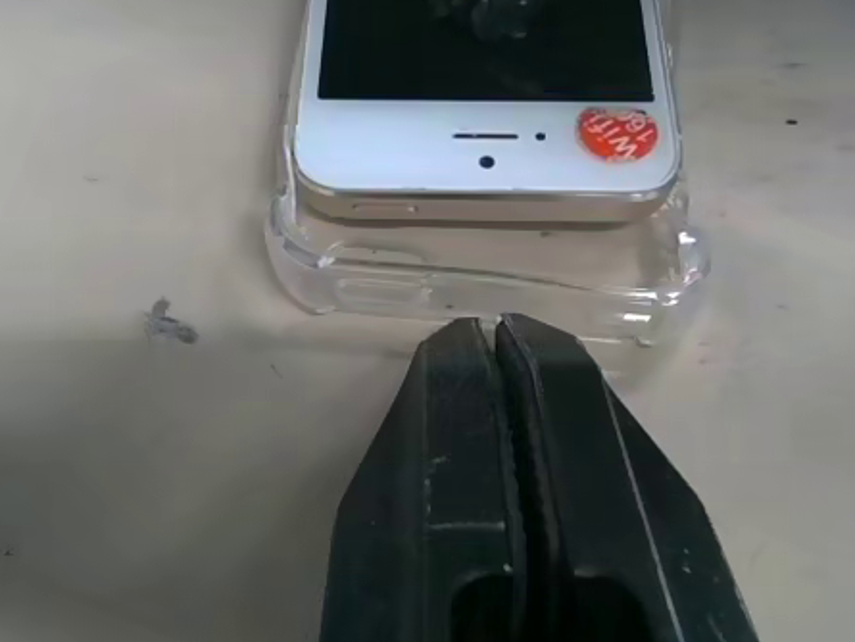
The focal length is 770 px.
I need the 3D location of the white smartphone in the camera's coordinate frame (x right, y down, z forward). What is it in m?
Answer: (0.008, -0.022, 0.109)
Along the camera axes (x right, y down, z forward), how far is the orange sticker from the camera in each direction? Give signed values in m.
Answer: (0.028, -0.026, 0.110)
